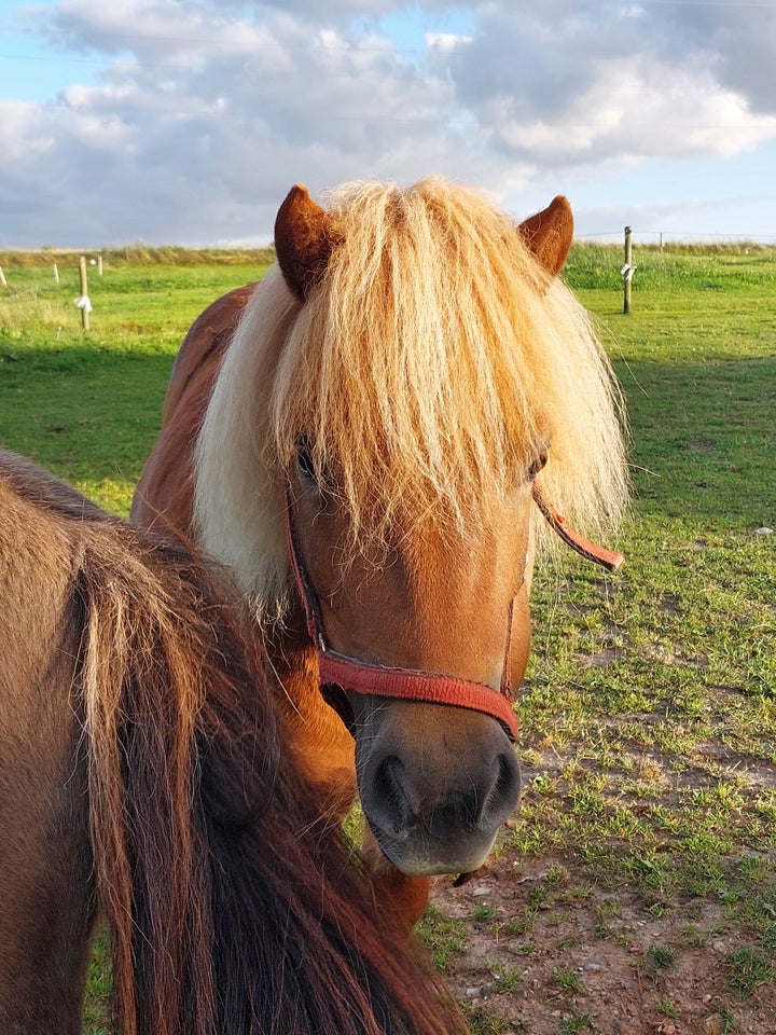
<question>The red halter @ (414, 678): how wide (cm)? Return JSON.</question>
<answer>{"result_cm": 20.0}</answer>
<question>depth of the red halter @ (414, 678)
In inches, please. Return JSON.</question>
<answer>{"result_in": 34.9}</answer>
